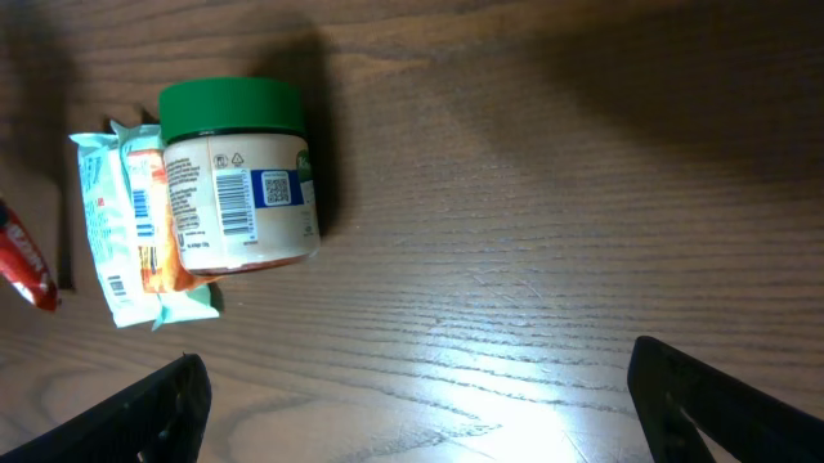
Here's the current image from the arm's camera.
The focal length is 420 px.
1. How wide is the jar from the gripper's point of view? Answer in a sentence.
The true width of the jar is 63 mm.
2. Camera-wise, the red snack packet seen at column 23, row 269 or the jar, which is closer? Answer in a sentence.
Looking at the red snack packet seen at column 23, row 269 and the jar, the camera sits closer to the jar.
